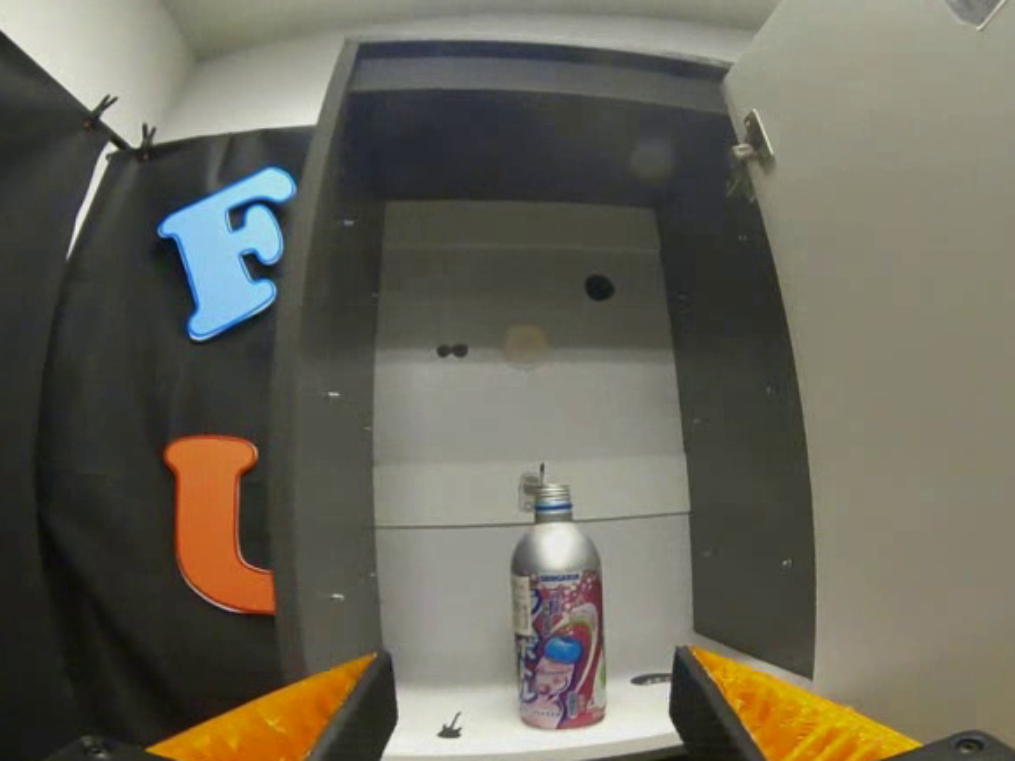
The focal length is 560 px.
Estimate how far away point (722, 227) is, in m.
0.481
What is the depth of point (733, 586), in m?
0.485
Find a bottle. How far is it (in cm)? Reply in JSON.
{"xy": [550, 565], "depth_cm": 33.7}
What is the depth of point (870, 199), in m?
0.276
